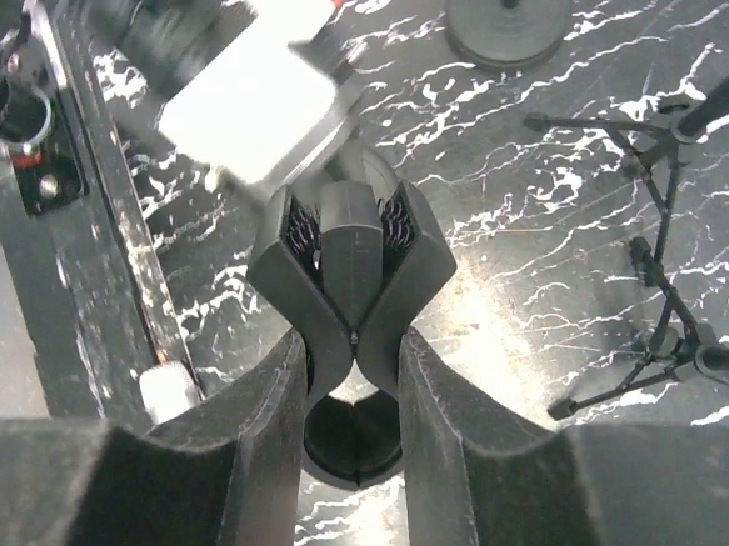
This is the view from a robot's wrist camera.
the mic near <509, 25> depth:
0.44 metres
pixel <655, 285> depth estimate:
0.41 metres
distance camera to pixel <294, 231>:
0.13 metres
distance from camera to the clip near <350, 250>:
0.13 metres
